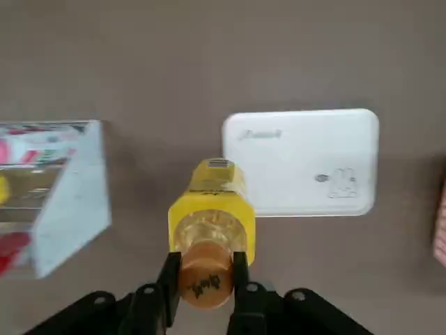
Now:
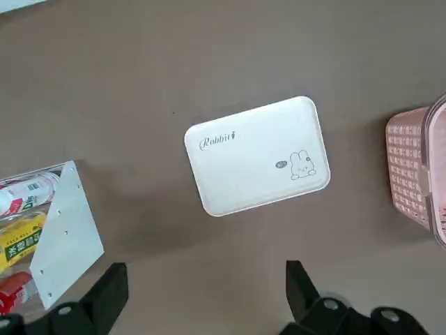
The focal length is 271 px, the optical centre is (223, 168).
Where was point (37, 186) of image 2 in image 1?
[57, 140]
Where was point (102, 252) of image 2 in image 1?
[108, 223]
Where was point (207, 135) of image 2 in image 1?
[250, 127]
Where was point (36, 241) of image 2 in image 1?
[44, 200]
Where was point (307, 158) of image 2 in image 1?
[352, 178]
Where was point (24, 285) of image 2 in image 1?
[20, 248]
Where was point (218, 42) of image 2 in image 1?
[289, 26]
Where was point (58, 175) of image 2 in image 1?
[81, 132]
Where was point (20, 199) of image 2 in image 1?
[37, 151]
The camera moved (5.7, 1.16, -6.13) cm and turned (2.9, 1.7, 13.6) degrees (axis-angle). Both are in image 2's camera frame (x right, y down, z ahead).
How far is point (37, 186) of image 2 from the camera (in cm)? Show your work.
In image 1: (57, 140)
Lens distortion: small
With the camera's turn undone = (57, 140) rotated by (-2.9, -1.7, -13.6) degrees = (45, 195)
Shift in y = 195 − 186 = 9 px, too small to triangulate
Estimated depth ≈ 55.4 cm
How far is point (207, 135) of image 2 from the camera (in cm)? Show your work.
In image 1: (250, 127)
Lens distortion: small
With the camera's turn undone = (250, 127) rotated by (-2.9, -1.7, -13.6) degrees = (233, 137)
Shift in x = 233 − 207 = 26 px
Pixels from centre = 233 − 223 = 10 px
Depth = (focal length × move right − pixels from centre × move ahead) / shift = (271 × 5.7 − 10 × (-6.13)) / 26 = (1544.7 − (-61.3)) / 26 = 1606 / 26 = 61.8 cm
